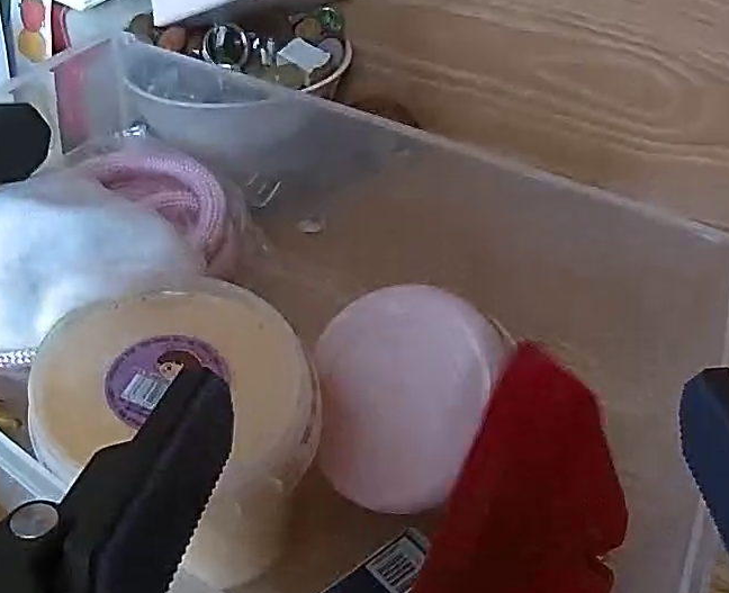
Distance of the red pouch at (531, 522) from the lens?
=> About 16.3 centimetres
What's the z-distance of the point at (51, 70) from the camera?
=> About 24.0 centimetres
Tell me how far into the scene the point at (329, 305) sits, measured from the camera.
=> About 26.2 centimetres
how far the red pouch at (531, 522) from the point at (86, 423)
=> About 10.7 centimetres
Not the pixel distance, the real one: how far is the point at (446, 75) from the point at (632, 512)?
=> About 22.4 centimetres
